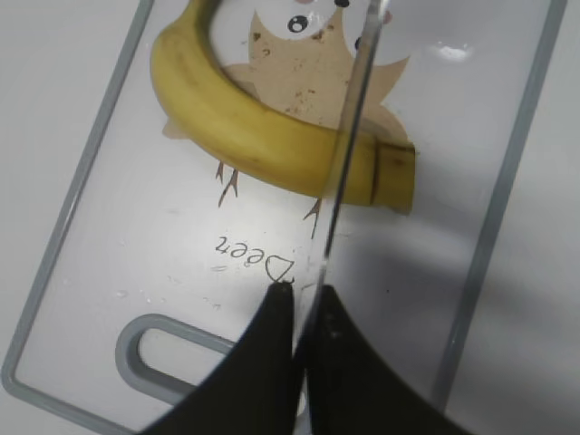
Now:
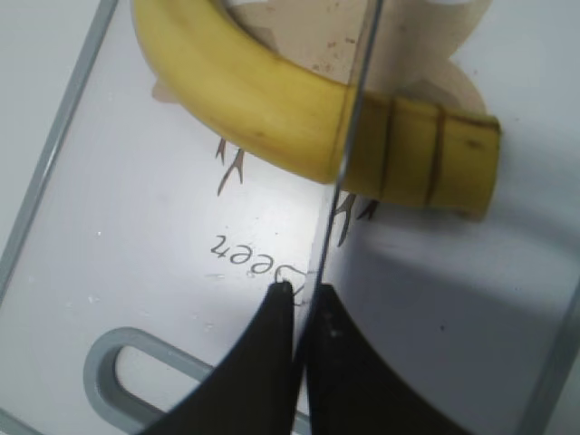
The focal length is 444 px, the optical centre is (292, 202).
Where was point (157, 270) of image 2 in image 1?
[172, 267]
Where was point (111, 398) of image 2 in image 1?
[139, 370]
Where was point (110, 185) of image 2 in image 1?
[130, 203]
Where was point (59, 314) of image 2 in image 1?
[91, 309]
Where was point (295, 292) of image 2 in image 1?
[281, 274]
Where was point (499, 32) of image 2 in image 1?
[412, 85]
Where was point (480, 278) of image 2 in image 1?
[410, 254]
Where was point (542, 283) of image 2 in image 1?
[450, 254]
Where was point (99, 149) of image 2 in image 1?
[119, 175]
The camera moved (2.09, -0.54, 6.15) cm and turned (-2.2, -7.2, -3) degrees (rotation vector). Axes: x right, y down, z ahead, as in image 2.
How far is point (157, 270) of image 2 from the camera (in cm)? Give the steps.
Match in image 1: (172, 267)
Lens distortion: small
Without the rotation = (172, 267) rotated by (2.2, 7.2, 3) degrees = (228, 243)
Parallax in x = 228 - 157 = 71 px
Pixels from centre = 228 - 292 = -64 px
Depth = (focal length × move right - pixels from centre × move ahead) / parallax = (444 × 2.09 - (-64) × 6.15) / 71 = (927.96 - (-393.6)) / 71 = 1321.56 / 71 = 18.6 cm
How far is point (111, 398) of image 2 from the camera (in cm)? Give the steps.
Match in image 1: (139, 370)
Lens distortion: small
Without the rotation = (139, 370) rotated by (2.2, 7.2, 3) degrees = (193, 339)
Parallax in x = 193 - 111 = 82 px
Pixels from centre = 193 - 292 = -99 px
Depth = (focal length × move right - pixels from centre × move ahead) / parallax = (444 × 2.09 - (-99) × 6.15) / 82 = (927.96 - (-608.85)) / 82 = 1536.81 / 82 = 18.7 cm
